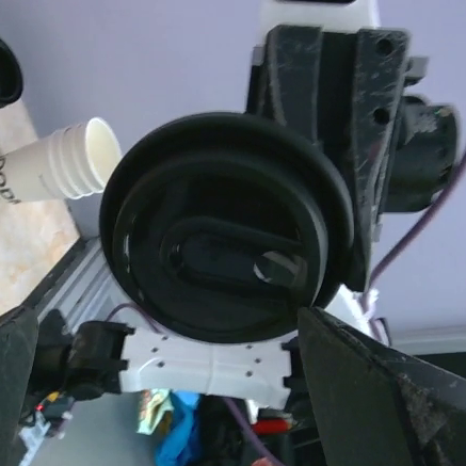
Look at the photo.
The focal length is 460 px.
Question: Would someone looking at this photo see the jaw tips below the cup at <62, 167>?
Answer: Yes

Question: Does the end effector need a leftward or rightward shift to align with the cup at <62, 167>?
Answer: Left

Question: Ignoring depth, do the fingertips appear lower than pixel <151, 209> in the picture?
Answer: Yes

